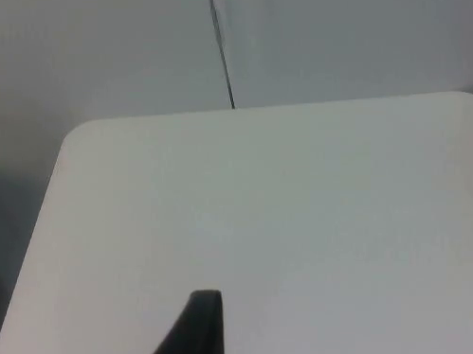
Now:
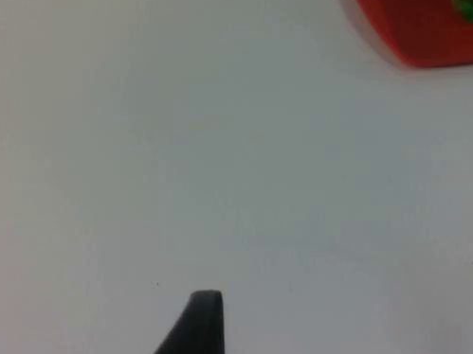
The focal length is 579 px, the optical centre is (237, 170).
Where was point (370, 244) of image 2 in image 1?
out of view
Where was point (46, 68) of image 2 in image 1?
[171, 231]
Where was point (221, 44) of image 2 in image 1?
[353, 218]
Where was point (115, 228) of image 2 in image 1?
out of view
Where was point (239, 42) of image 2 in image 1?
[373, 216]
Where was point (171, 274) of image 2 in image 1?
out of view
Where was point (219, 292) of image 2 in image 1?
on the gripper
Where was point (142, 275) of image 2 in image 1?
out of view
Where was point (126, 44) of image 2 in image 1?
[252, 206]
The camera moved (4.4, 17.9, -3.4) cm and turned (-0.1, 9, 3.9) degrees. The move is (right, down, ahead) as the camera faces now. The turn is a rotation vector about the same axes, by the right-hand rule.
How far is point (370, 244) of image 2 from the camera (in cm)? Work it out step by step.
Match in image 1: out of view, so can't triangulate
Depth ≈ 45.8 cm
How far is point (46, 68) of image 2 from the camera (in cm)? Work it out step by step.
Match in image 1: (171, 231)
Lens distortion: small
With the camera's turn undone = (171, 231) rotated by (0.1, -9, -3.9) degrees = (81, 239)
Disparity in y = 239 - 68 = 171 px
Pixels from centre = 239 - 170 = 69 px
Depth = (focal length * move down - pixels from centre * move ahead) / disparity = (579 * 17.9 - 69 * (-3.4)) / 171 = (10364.1 - (-234.6)) / 171 = 10598.7 / 171 = 62.0 cm
